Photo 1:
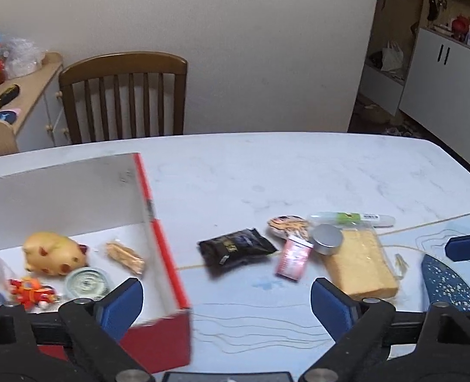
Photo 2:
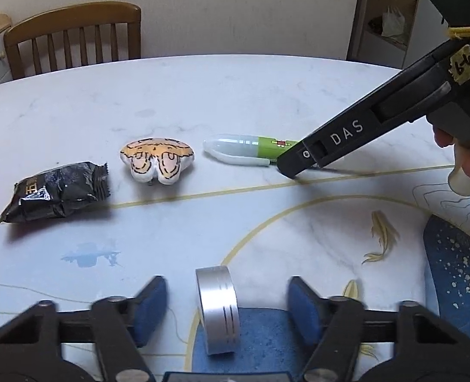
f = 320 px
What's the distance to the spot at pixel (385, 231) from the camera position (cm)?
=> ~20.9cm
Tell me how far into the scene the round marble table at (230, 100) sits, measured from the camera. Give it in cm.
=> ~34.0cm
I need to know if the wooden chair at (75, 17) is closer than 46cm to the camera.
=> no
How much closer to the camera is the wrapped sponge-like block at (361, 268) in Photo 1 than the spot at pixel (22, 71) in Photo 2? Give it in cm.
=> 47.3cm
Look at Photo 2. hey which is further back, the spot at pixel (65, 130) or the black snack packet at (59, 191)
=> the spot at pixel (65, 130)
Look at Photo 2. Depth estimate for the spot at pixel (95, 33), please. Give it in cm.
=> ~87.5cm
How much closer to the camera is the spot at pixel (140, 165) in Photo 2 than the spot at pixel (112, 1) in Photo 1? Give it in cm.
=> 71.3cm
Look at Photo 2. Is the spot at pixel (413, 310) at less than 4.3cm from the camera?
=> no
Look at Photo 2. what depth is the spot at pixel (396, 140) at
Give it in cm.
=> ~30.9cm
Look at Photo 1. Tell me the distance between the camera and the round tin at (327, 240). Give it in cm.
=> ~36.8cm
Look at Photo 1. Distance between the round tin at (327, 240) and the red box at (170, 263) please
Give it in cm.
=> ~20.7cm
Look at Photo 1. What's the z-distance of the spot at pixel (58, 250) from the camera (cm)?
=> ~30.7cm
